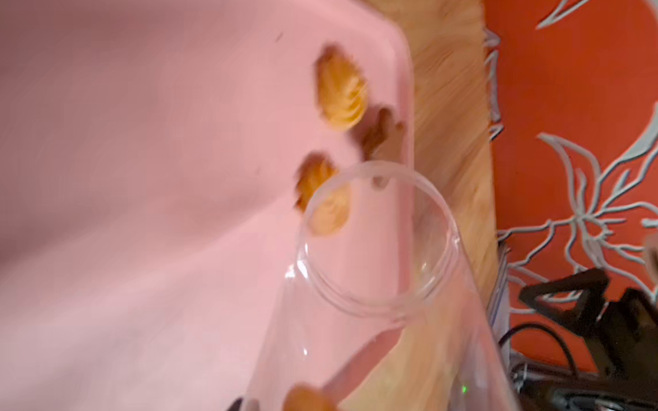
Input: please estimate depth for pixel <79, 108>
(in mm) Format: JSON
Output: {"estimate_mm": 127}
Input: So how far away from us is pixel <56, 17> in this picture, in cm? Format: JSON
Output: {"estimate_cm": 12.1}
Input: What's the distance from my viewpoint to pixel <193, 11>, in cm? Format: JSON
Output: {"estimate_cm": 15.6}
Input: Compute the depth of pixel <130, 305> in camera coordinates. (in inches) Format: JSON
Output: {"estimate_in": 5.6}
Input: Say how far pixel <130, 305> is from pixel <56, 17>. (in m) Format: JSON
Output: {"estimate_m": 0.086}
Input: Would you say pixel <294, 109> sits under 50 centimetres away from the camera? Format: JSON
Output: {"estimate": true}
